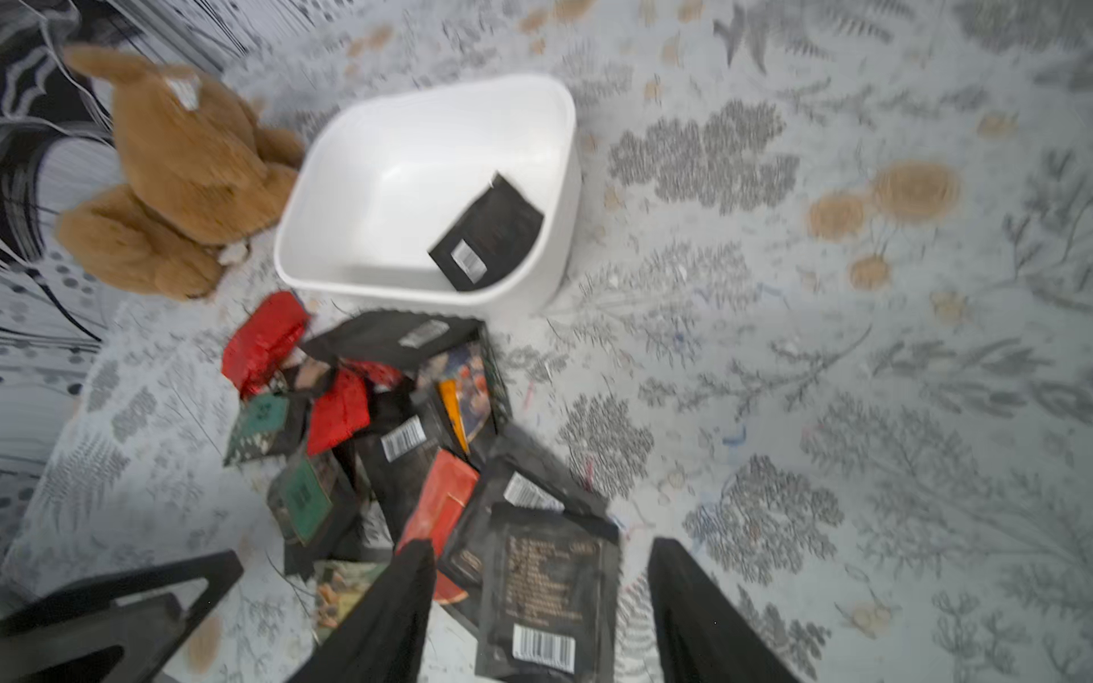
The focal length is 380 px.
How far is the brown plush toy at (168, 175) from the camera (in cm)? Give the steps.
True size ≈ 22.0 cm
Opposite edges: (144, 292), (191, 67)
Size in pixels = √((191 − 144)² + (292 − 67)²) = 230 px
Depth = focal length × true size / size in pixels = 380 × 22.0 / 230 = 36.3 cm
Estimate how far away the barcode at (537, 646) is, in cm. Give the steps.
True size ≈ 3.6 cm
Opposite edges: (513, 641), (574, 656)
Size in pixels = √((574 − 513)² + (656 − 641)²) = 63 px
Depth = focal length × true size / size in pixels = 380 × 3.6 / 63 = 21.7 cm
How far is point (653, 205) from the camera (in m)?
0.278
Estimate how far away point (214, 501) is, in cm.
34.4
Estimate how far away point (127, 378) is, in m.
0.450
